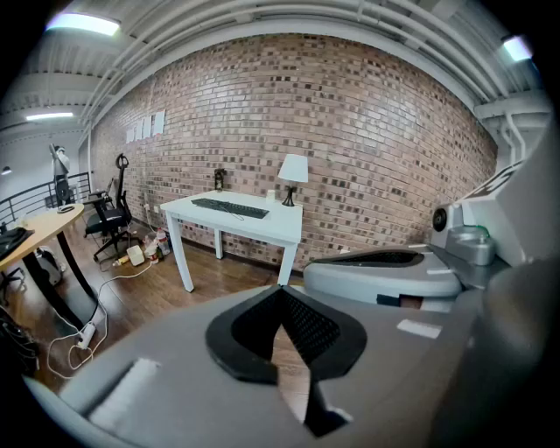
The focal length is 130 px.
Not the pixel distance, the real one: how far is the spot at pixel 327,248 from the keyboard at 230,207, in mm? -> 924 millimeters
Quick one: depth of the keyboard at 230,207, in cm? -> 67.2 centimeters
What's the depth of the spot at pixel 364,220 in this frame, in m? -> 1.030 meters
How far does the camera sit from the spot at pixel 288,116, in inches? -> 34.1 inches
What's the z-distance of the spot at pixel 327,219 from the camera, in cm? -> 108.8 centimeters
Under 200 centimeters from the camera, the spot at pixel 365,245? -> yes
